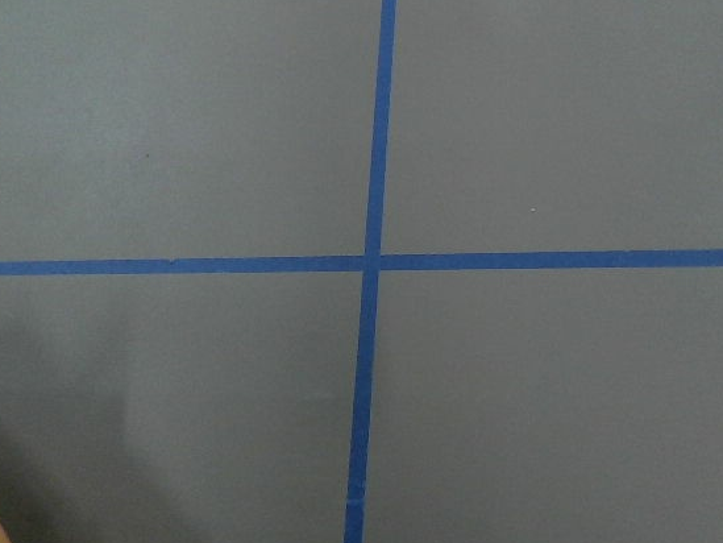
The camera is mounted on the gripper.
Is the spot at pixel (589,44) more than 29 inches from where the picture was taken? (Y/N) N
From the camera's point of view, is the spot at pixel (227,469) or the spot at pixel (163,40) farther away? the spot at pixel (163,40)
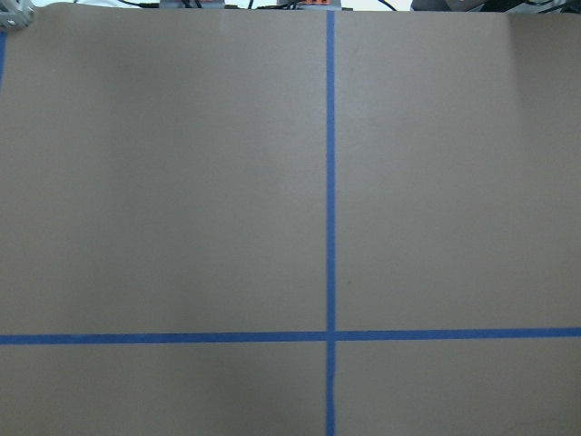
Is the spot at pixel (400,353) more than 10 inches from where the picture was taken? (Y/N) Y
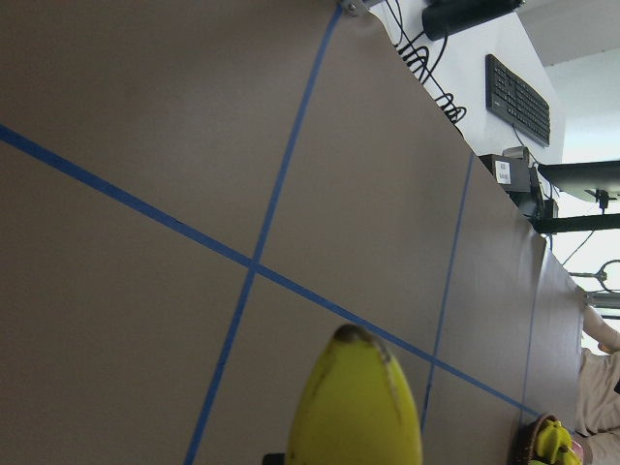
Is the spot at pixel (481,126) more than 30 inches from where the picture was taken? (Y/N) Y
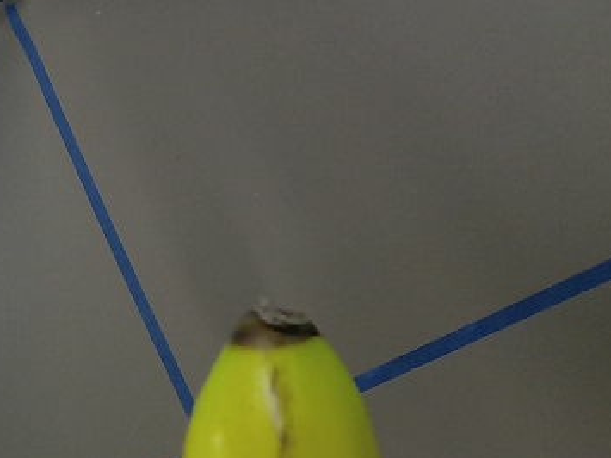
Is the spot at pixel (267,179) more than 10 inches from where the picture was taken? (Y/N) Y
